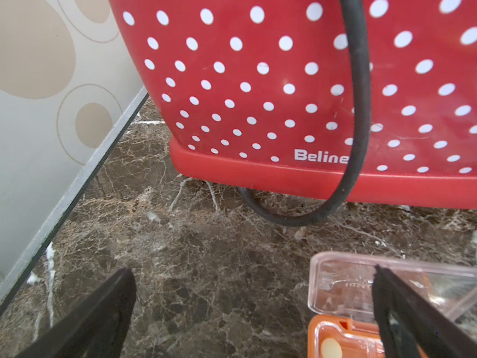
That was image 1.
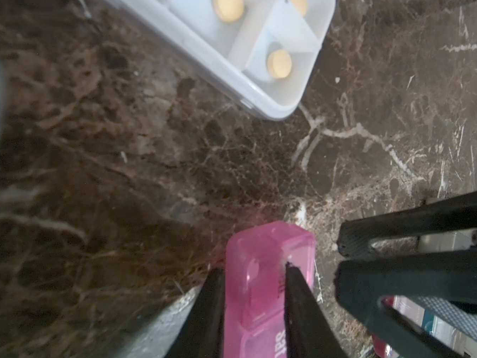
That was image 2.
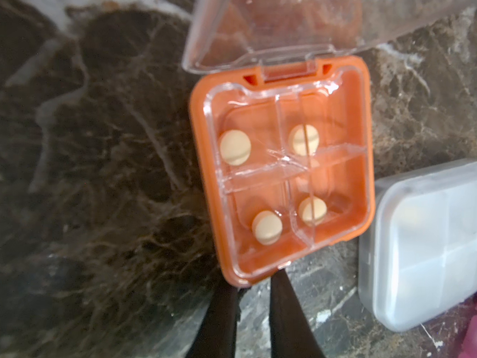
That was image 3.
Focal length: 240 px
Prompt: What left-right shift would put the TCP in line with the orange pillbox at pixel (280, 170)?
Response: 1.0 centimetres right

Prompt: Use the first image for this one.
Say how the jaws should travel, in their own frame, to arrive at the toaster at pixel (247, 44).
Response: 0.2 centimetres left / 7.8 centimetres up / 5.6 centimetres forward

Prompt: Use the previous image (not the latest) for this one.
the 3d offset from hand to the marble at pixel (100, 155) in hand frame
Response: 4.8 centimetres left / 5.2 centimetres up / 0.3 centimetres forward

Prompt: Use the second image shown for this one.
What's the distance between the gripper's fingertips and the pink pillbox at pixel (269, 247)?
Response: 1.6 centimetres

